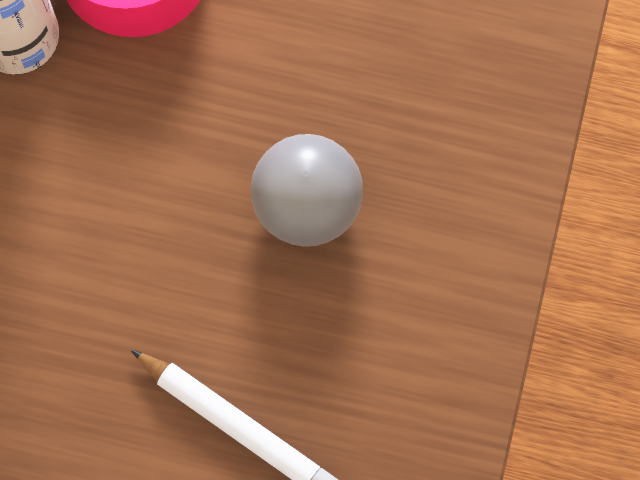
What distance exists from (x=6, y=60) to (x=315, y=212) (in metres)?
0.217

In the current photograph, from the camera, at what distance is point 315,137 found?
1.141 m

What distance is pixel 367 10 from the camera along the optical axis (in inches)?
47.92

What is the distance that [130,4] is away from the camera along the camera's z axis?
45.97 inches

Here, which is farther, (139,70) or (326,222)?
(139,70)

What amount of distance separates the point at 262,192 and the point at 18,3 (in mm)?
177

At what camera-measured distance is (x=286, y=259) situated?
1.176 m

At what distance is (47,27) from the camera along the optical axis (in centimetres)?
117.1

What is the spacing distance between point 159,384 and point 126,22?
0.224 m

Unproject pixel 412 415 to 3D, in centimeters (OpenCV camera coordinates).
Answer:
(5.5, 10.4, 115.1)

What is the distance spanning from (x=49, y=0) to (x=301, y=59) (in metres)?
0.159

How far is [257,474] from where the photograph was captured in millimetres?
1142

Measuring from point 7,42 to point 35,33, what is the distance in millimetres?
18

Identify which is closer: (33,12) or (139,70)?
(33,12)

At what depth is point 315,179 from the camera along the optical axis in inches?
44.08

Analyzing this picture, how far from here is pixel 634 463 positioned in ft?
6.774

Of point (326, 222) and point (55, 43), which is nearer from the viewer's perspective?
point (326, 222)

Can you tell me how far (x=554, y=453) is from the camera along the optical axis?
2.068m

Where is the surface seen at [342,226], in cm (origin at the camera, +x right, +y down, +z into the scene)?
(1.3, -0.8, 113.8)

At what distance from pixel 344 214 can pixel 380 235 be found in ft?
0.177

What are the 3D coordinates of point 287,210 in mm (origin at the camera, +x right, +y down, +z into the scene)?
(-19, -17, 1123)
